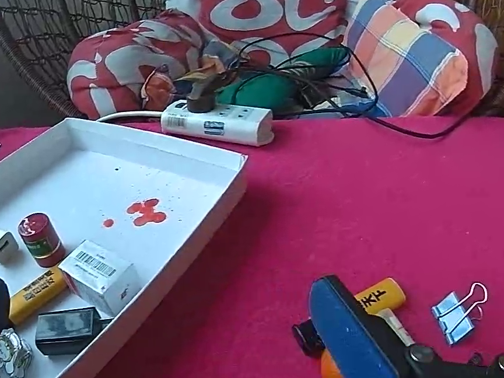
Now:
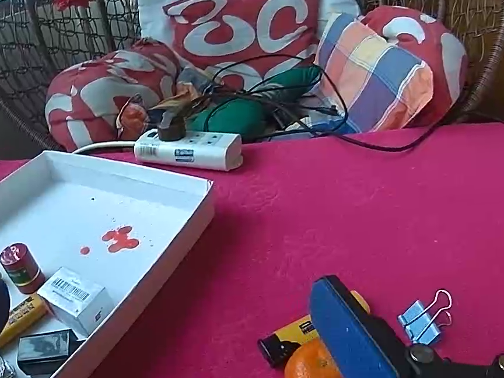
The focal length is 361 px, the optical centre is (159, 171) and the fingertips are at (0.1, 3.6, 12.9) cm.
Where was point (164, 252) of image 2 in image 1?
[196, 230]
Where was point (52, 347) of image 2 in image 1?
[73, 326]
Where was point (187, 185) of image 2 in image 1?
[218, 159]
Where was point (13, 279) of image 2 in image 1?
[31, 251]
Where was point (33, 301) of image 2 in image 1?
[53, 276]
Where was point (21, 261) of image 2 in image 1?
[42, 232]
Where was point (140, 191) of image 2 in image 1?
[167, 162]
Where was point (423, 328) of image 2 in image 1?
[456, 321]
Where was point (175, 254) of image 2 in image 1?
[206, 231]
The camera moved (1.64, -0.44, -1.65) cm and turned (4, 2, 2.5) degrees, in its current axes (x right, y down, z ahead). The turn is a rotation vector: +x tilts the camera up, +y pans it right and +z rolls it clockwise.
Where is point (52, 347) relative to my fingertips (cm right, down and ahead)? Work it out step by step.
In image 1: (73, 326)
Lens distortion: too large to triangulate
Depth ≈ 22.4 cm
Right of the camera ≈ -7.5 cm
Down from the camera ≈ 12.4 cm
Offset = (right, down, depth) - fingertips = (-7.5, 12.4, 22.4) - (0.1, 3.6, 12.9) = (-7.6, 8.8, 9.5) cm
Would closing now pinch that exact spot? no
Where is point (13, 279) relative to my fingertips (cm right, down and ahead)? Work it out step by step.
In image 1: (31, 251)
Lens distortion: too large to triangulate
Depth ≈ 29.0 cm
Right of the camera ≈ -12.9 cm
Down from the camera ≈ 9.6 cm
Offset = (right, down, depth) - fingertips = (-12.9, 9.6, 29.0) - (0.1, 3.6, 12.9) = (-13.0, 6.0, 16.1) cm
Would closing now pinch that exact spot? no
